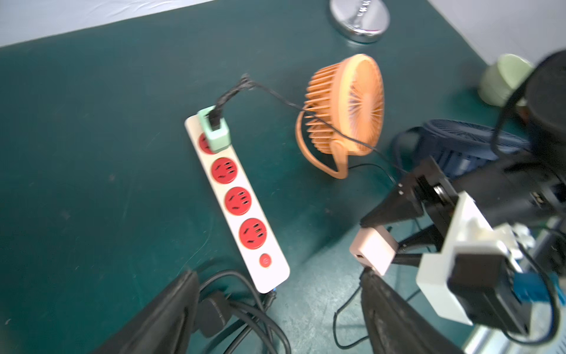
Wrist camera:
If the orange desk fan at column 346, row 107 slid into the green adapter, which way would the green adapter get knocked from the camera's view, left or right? left
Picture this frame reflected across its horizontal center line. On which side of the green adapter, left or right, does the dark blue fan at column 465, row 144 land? right
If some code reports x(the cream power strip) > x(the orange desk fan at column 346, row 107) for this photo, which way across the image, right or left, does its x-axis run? left
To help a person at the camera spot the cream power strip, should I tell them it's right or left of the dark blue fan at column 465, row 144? left
